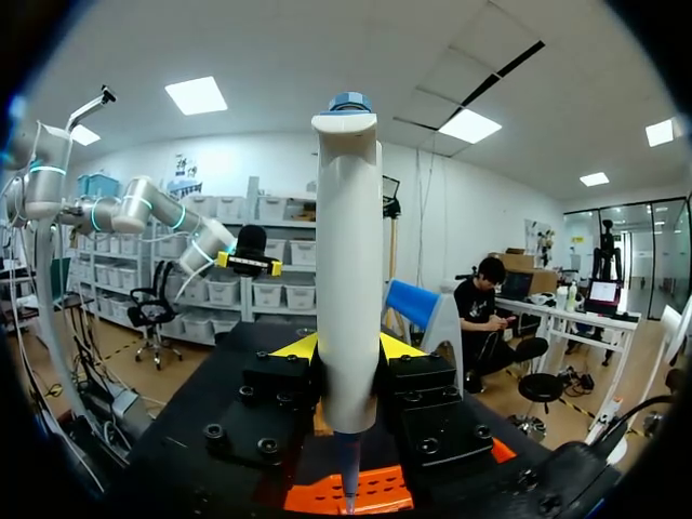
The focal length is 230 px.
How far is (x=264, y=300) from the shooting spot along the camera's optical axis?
2.04 m

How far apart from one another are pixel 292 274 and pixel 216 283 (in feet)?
2.64

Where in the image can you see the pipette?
(348,260)

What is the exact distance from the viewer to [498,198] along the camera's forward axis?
323.7 centimetres

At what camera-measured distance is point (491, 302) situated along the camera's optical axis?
154.7 cm

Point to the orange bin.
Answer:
(372, 493)

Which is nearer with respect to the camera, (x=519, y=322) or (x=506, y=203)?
(x=519, y=322)

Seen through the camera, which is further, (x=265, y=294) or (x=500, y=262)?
(x=265, y=294)

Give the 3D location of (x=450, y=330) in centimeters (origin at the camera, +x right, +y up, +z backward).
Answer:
(16.7, -13.0, -34.0)

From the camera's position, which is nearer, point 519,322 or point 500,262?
point 500,262

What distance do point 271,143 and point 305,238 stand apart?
52.95 inches

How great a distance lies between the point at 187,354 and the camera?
168.2 centimetres

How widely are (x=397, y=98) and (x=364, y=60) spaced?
0.63m

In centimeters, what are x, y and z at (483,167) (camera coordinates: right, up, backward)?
(223.1, 142.4, -316.0)

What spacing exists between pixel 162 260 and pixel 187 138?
1779 mm

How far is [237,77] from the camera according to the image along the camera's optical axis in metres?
1.43

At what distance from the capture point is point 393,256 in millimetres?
2372

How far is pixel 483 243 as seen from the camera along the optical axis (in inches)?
123.37

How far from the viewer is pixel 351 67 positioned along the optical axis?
1.45 metres
